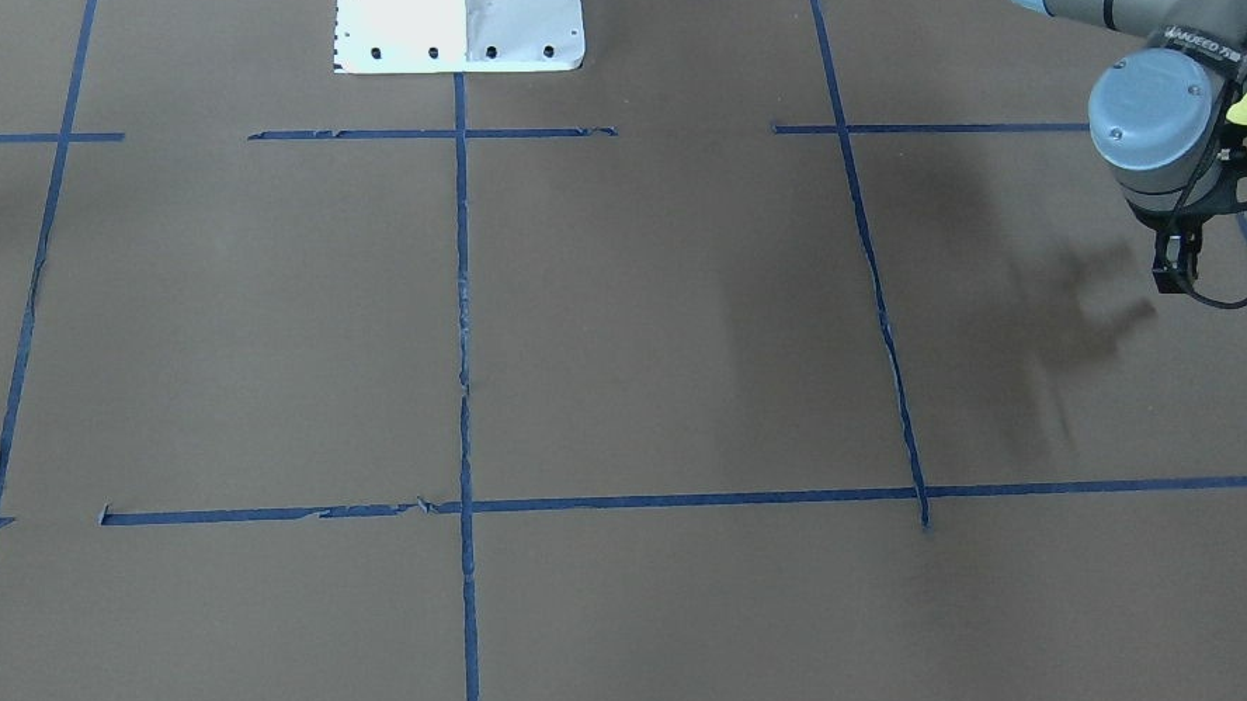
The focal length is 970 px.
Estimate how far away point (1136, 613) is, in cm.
82.4
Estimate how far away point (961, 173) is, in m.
1.007
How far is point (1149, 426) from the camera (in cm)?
89.4
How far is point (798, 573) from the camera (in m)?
0.824
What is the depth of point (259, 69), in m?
1.019
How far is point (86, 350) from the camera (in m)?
0.878
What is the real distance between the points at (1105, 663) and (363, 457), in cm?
64.7
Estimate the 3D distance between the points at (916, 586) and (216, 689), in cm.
57.9
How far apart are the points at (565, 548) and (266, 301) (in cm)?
36.3
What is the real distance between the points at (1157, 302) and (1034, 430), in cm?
20.9
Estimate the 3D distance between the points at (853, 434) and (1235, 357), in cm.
38.8
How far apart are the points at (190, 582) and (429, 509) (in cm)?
20.4
